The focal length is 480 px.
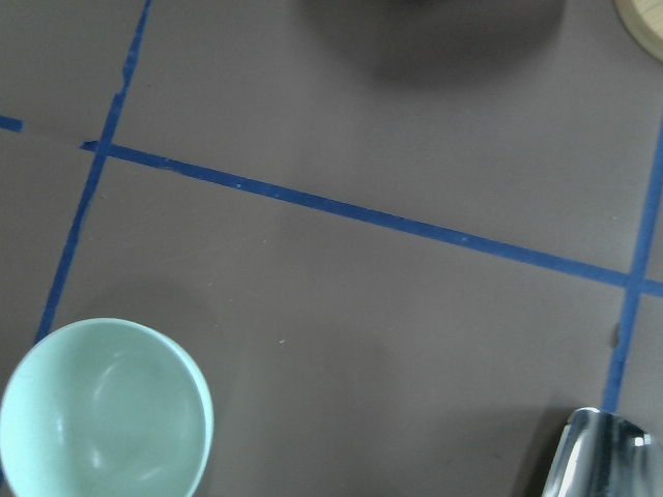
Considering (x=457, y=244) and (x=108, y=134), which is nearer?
(x=457, y=244)

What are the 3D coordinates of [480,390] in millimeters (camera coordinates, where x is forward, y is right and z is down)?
(328, 101, 99)

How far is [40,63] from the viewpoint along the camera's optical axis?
0.387 metres

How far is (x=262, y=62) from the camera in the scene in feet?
1.212

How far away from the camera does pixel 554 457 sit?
318 mm

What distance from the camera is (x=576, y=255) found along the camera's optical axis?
33.3cm

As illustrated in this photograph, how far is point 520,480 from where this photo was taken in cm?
31.8

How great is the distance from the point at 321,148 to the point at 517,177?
14.3 cm

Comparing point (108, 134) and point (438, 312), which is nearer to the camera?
point (438, 312)

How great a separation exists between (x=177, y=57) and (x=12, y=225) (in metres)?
0.184

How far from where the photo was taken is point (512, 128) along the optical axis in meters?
0.347

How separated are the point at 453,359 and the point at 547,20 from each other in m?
0.259

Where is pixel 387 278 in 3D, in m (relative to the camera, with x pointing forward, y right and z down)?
(0.342, 0.039, 0.022)

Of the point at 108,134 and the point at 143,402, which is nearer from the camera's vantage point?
the point at 143,402

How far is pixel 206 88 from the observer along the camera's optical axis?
0.371 metres

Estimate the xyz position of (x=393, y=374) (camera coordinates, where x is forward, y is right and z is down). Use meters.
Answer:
(0.334, 0.042, 0.089)

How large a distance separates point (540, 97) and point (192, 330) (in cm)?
30.5

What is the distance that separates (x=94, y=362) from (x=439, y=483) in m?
0.256

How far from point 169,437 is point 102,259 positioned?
141mm

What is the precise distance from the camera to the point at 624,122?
0.340 meters

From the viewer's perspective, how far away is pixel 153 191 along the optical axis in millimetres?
365
